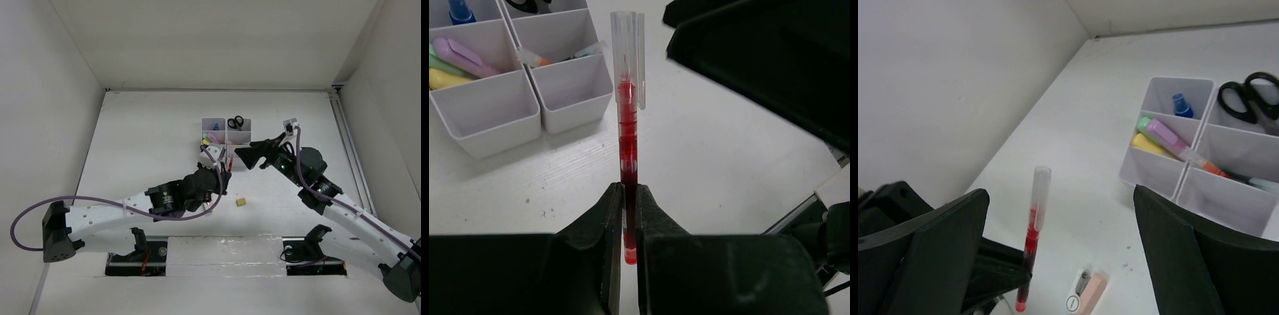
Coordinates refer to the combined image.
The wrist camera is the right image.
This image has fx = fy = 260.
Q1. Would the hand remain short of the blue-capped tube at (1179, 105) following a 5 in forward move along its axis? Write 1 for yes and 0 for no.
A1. 1

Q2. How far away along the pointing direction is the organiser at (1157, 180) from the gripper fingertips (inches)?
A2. 6.1 in

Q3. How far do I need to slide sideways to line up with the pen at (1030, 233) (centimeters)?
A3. Left 2.2 cm

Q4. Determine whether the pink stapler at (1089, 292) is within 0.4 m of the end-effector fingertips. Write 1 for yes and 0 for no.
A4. 1

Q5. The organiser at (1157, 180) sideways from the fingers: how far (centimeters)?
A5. Right 14.5 cm

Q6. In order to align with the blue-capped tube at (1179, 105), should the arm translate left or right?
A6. Right

